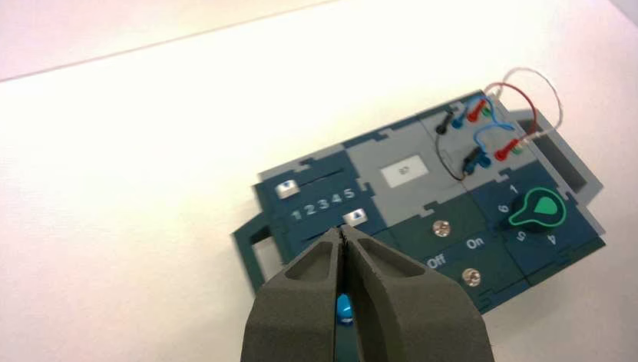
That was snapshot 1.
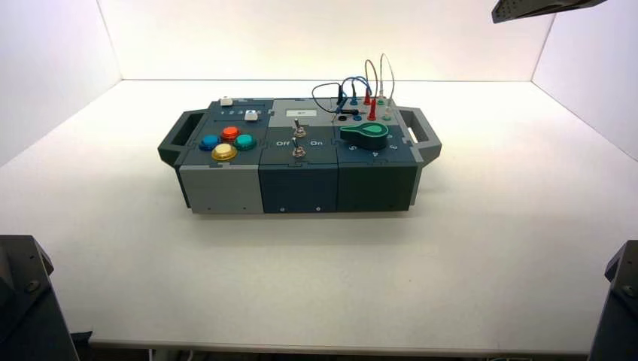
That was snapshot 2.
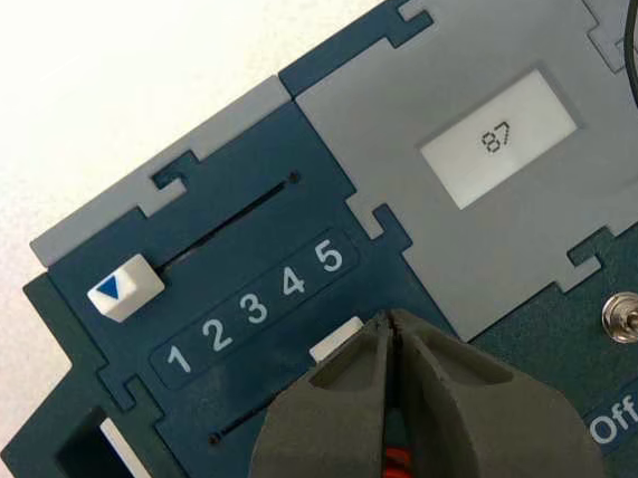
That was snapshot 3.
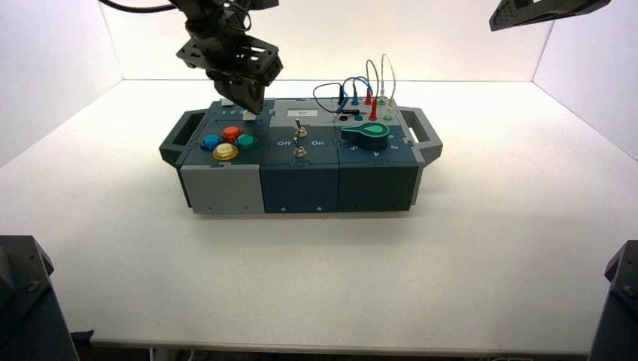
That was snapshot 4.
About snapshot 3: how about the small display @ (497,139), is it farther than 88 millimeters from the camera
yes
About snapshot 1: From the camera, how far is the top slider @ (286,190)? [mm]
335 millimeters or so.
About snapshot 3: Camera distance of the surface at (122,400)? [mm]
It's 162 millimeters away.
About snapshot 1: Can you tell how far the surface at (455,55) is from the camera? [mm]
I'd say 536 millimeters.
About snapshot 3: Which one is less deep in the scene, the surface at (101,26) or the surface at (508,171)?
It's the surface at (508,171).
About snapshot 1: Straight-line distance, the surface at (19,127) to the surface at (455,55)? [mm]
Approximately 661 millimeters.
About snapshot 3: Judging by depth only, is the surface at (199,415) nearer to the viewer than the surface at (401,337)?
no
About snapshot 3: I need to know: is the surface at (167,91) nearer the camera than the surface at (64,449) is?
no
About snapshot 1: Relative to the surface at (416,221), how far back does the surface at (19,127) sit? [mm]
127 millimeters behind.
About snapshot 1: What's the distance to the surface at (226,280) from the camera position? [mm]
The surface at (226,280) sits about 390 millimeters away.
